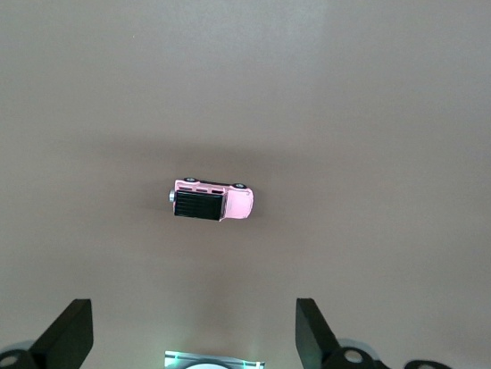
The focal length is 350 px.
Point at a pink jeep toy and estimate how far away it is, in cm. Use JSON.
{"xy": [197, 199], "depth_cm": 52.3}
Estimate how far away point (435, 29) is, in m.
0.491
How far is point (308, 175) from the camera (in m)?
0.558
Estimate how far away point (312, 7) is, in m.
0.486
